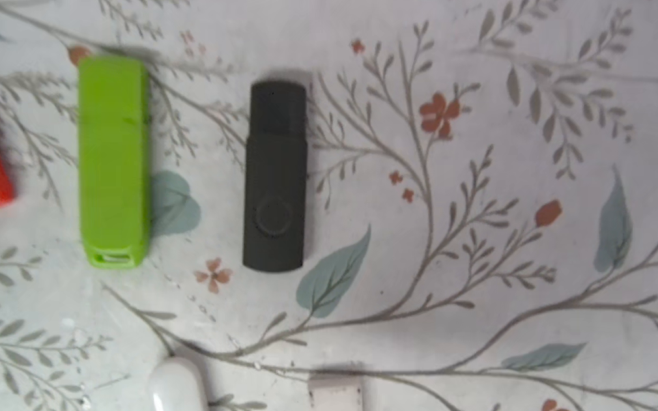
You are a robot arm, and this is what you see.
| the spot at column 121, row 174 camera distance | 0.131 m |
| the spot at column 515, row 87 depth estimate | 0.148 m |
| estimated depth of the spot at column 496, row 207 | 0.147 m |
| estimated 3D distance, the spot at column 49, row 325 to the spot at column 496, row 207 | 0.151 m |
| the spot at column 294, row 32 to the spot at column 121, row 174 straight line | 0.067 m |
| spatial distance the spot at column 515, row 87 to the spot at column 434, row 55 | 0.029 m |
